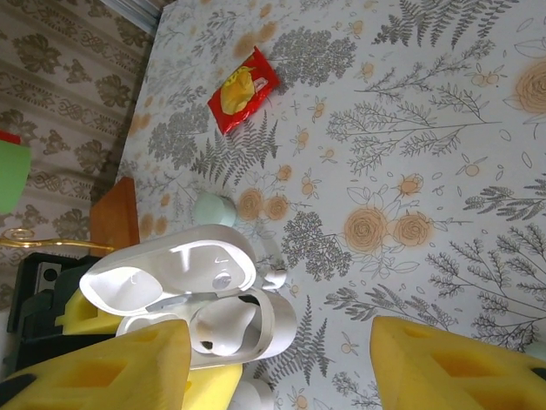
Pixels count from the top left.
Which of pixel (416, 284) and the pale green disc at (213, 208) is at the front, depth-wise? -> pixel (416, 284)
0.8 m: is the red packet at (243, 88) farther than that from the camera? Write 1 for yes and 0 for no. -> 0
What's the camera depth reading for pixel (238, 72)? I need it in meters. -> 0.441 m
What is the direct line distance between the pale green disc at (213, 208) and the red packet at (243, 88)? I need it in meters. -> 0.159 m
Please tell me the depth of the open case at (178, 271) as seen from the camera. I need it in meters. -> 0.099 m
